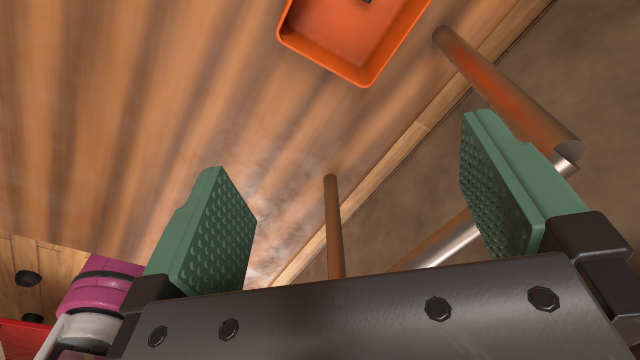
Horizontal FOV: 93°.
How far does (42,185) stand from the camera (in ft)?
1.410

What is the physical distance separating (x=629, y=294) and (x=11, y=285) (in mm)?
3166

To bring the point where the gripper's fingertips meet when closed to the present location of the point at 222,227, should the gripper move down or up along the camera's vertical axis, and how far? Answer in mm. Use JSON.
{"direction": "down", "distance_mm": 20}

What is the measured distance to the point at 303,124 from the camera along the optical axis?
0.375m

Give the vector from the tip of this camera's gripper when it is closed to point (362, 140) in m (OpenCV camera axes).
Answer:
(0.045, -0.049, 0.262)

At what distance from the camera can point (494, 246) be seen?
100mm

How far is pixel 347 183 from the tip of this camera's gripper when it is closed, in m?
0.312

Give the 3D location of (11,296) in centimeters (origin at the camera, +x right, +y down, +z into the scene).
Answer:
(-228.6, 86.3, 227.1)

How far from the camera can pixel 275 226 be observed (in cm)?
50.2

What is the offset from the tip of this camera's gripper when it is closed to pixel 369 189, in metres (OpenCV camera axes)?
(0.254, 0.052, 1.500)

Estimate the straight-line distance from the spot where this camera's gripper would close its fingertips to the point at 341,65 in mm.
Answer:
202

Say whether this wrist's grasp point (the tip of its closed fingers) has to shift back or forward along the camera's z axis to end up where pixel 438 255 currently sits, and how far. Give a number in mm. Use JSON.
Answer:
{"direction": "forward", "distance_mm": 73}

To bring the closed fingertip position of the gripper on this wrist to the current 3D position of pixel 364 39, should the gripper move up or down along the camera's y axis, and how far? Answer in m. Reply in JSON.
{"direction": "up", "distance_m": 0.139}

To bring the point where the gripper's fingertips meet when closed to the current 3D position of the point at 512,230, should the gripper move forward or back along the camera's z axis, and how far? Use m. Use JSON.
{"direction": "back", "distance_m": 0.048}

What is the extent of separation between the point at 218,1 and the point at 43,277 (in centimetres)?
270.7

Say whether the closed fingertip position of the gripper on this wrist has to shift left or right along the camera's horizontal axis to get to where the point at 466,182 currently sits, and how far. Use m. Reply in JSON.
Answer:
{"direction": "right", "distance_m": 0.047}

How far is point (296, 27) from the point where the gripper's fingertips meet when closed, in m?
0.224

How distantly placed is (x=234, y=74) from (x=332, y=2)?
125 millimetres

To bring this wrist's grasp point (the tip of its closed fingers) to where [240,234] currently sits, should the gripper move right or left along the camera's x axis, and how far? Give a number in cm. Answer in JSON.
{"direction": "left", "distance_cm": 4.4}

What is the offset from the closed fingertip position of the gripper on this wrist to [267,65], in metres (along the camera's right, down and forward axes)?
(-0.066, -0.120, 0.194)
